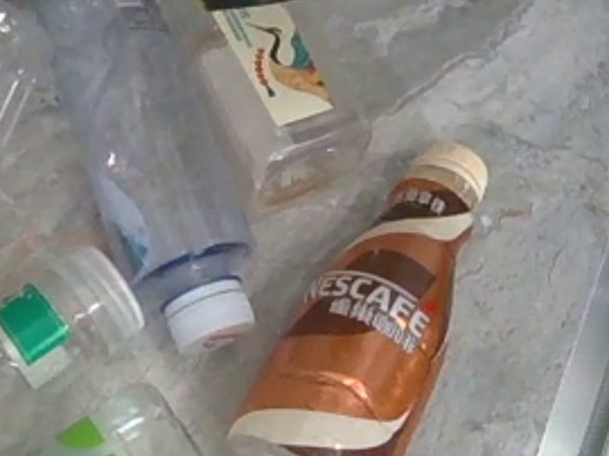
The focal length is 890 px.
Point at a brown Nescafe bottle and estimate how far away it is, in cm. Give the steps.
Location: (341, 393)
Edges: (316, 281), (443, 345)
Span in the image = sqrt((443 - 316)^2 + (345 - 281)^2) = 142 px
Actual span: about 5.1 cm
Depth = focal length * actual span / span in the image = 890 * 5.1 / 142 = 32.0 cm
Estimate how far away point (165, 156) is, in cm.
36.7
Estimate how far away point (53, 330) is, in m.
0.319
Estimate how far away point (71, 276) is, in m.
0.331
